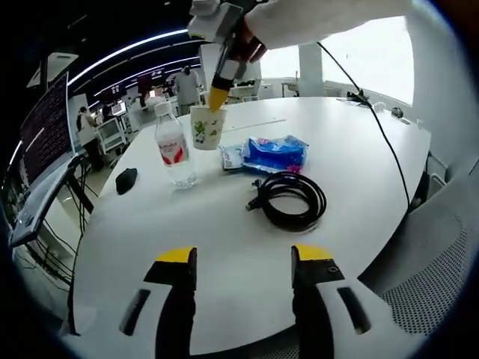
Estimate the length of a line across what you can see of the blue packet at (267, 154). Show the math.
Actual size ≈ 13.7 cm
Opposite edges: (242, 155), (306, 153)
Apparent size = √((306 − 242)² + (155 − 153)²) = 64 px
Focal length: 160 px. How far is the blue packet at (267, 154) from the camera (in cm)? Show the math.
Distance = focal length × actual size / apparent size = 160 × 13.7 / 64 = 34.2 cm
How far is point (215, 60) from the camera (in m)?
4.604
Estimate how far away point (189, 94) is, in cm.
238.7
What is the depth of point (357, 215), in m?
0.207
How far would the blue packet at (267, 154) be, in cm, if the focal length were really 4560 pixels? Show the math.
Distance = focal length × actual size / apparent size = 4560 × 13.7 / 64 = 976.1 cm
